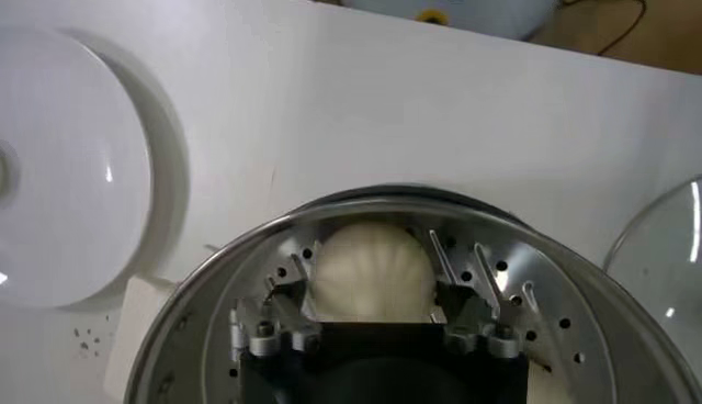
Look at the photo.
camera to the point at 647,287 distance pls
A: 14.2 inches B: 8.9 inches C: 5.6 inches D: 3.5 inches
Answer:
A
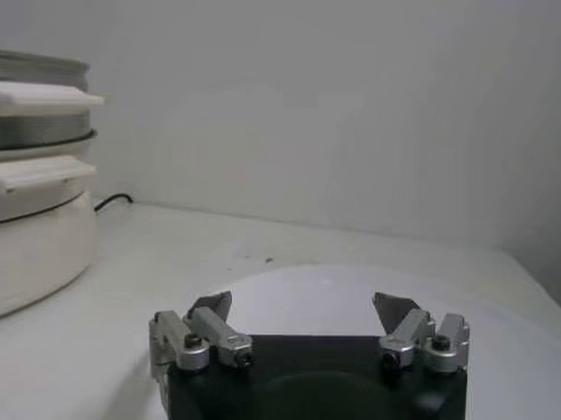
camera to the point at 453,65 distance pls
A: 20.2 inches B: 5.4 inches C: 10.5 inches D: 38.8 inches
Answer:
A
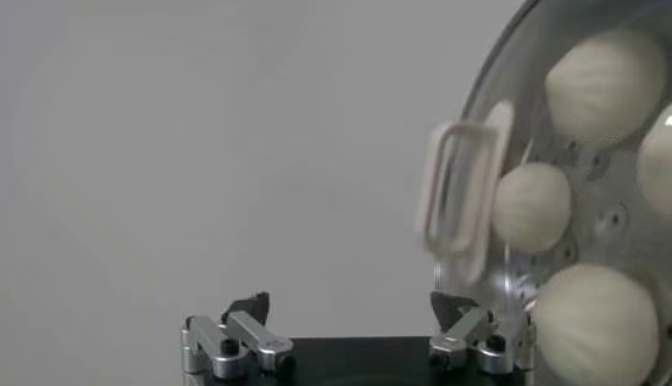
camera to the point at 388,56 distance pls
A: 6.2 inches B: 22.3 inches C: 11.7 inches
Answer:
B
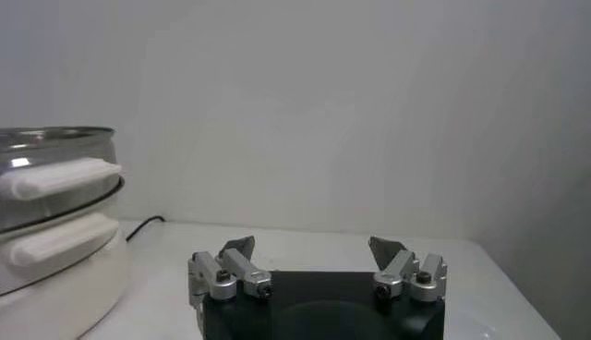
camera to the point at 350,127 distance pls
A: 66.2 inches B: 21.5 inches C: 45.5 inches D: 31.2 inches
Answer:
B
